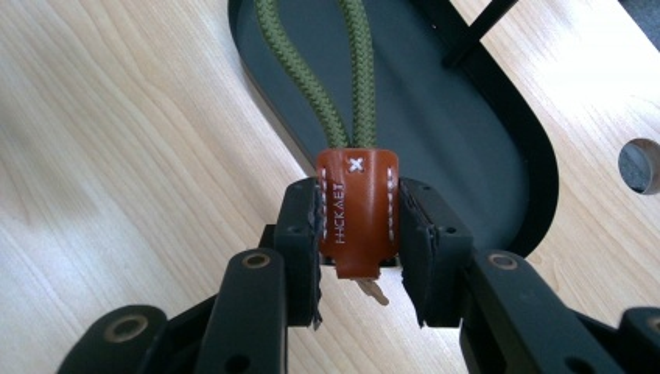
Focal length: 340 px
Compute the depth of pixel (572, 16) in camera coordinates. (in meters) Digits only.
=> 0.291
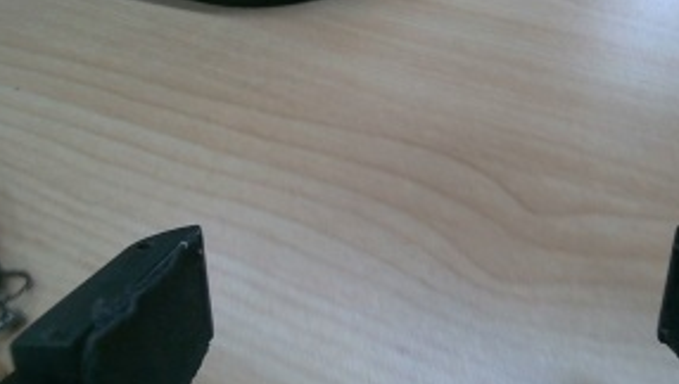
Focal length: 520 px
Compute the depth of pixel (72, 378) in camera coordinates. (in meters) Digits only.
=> 0.061
